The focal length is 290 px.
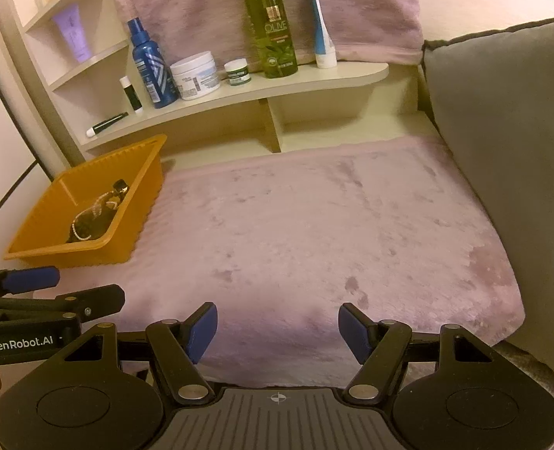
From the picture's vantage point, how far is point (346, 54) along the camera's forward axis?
346 mm

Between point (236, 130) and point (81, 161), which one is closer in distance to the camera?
point (236, 130)

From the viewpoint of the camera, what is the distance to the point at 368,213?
282 mm

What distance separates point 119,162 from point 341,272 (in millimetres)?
376

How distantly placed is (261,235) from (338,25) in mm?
302

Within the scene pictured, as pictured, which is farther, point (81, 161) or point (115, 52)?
point (81, 161)

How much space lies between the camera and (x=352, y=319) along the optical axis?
0.358 ft

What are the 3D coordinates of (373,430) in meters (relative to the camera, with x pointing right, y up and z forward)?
(0.018, -0.038, 0.042)

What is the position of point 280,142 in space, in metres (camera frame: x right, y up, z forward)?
(0.005, 0.117, 0.404)

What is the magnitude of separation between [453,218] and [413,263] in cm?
7.3

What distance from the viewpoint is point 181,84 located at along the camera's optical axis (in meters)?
0.358

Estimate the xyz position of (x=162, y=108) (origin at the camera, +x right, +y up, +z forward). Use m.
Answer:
(-0.172, 0.177, 0.393)

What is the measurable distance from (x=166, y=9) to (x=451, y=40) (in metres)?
0.395

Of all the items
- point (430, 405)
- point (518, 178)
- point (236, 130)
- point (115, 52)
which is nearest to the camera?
point (430, 405)

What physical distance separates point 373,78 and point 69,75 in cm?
43.7

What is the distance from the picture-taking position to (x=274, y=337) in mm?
220

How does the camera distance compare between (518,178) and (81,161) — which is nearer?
(518,178)

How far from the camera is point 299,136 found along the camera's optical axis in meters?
0.427

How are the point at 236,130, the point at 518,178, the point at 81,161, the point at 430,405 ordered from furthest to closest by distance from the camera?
the point at 81,161, the point at 236,130, the point at 518,178, the point at 430,405

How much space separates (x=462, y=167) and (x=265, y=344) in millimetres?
287

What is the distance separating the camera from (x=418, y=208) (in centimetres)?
27.2

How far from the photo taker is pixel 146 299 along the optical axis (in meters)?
0.268

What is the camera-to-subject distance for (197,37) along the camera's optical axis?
351mm
